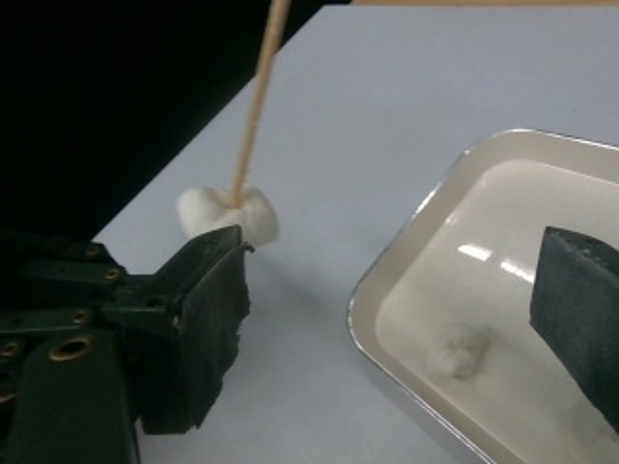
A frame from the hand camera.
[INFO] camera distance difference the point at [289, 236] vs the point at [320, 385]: 80 millimetres
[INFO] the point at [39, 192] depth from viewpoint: 856 millimetres
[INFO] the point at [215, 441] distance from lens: 239 millimetres
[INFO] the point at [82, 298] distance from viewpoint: 174 millimetres
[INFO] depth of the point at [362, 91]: 358 millimetres
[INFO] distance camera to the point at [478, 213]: 227 millimetres
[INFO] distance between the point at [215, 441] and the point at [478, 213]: 194 millimetres
